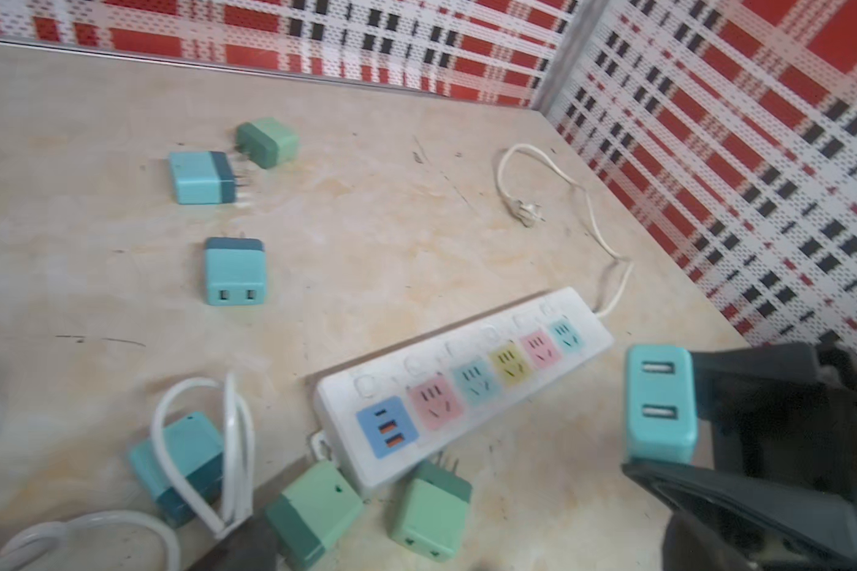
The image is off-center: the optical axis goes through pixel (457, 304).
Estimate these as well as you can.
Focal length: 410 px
**Suppose the fingertips of the gripper sit at the origin. Along the camera axes, x right, y down, z forward, where is the power strip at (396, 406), in cm?**
(-5.1, 1.8, 20.2)

